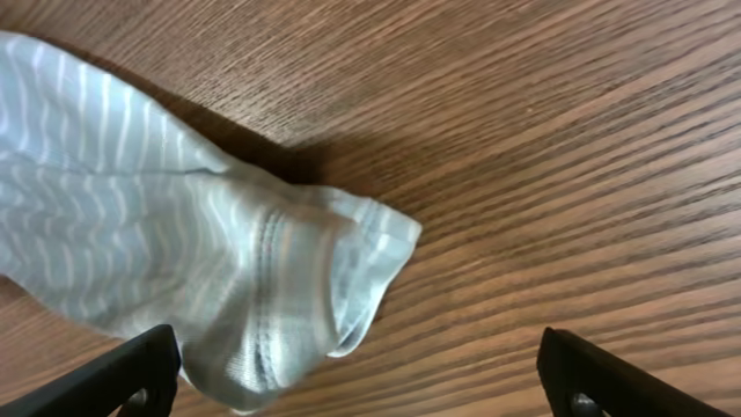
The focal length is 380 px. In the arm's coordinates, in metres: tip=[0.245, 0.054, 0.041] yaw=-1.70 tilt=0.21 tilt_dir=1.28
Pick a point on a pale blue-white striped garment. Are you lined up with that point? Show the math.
Pale blue-white striped garment: at (158, 235)
Where the gripper would land: (394, 253)
Error right in the picture ~ -0.100 m
Error up in the picture ~ -0.004 m
Picture right, in the arm's axes = (cos(yaw), sin(yaw)) = (cos(-1.70), sin(-1.70)) = (-0.129, -0.992)
Picture up, in the arm's axes = (-sin(yaw), cos(yaw)) = (0.992, -0.129)
Move = error right * picture right + error up * picture up = -0.100 * (-0.129, -0.992) + (-0.004) * (0.992, -0.129) = (0.009, 0.100) m
Goal = tip + move = (0.245, 0.054) + (0.009, 0.100) = (0.254, 0.154) m
Distance to move = sqrt(0.009**2 + 0.100**2) = 0.100 m
Lined up (within 0.02 m)? 0.100 >= 0.02, so no
